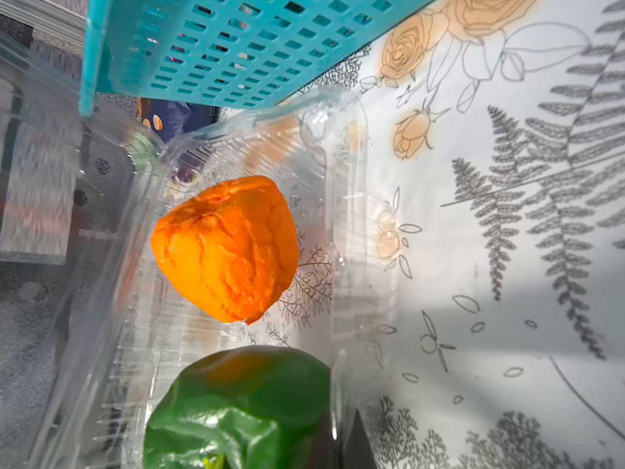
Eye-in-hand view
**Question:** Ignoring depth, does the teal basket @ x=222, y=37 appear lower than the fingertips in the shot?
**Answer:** No.

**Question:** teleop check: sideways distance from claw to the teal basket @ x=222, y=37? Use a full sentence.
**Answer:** The arm's lateral step to align the jaws with the teal basket @ x=222, y=37 is 56 mm left.

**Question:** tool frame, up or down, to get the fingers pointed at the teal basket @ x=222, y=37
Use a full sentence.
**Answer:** For pointing at the teal basket @ x=222, y=37, the required vertical shift in gripper coordinates is up.

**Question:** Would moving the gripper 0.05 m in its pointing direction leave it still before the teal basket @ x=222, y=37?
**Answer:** Yes.

